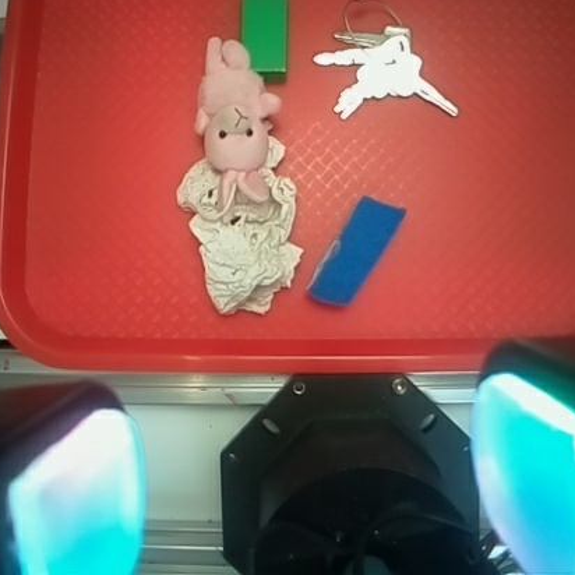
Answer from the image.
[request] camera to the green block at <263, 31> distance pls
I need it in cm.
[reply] 30.5
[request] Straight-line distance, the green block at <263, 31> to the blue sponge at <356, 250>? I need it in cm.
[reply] 15.9
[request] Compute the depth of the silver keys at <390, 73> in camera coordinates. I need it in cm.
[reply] 31.2
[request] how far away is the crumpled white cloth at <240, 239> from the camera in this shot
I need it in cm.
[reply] 28.8
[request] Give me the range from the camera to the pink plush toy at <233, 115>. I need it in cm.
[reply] 28.0
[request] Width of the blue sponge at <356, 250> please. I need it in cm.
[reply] 2.9
